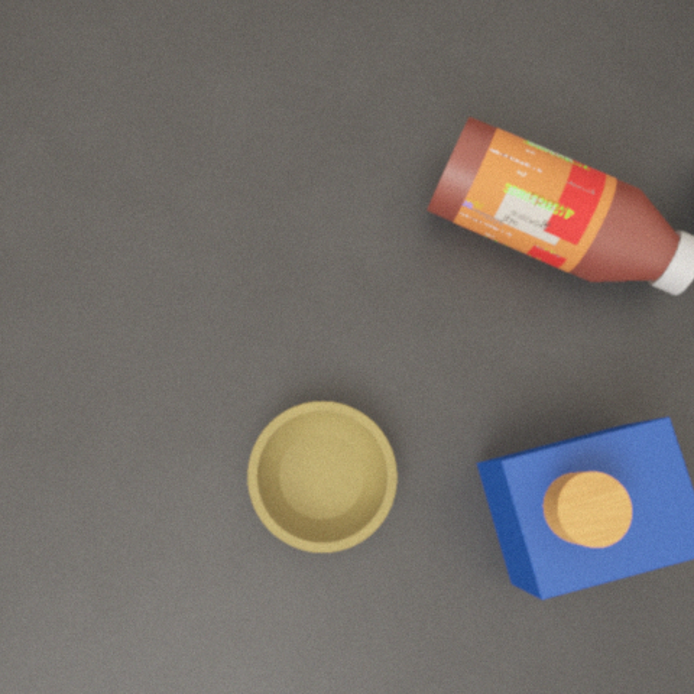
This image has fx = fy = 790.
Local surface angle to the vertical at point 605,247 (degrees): 50°
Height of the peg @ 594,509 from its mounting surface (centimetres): 2.1 centimetres
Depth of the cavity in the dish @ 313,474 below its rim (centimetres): 1.8 centimetres
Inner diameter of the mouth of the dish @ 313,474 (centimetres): 6.4 centimetres
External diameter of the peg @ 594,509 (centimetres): 3.1 centimetres
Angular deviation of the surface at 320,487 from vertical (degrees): 90°
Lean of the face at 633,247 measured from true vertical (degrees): 52°
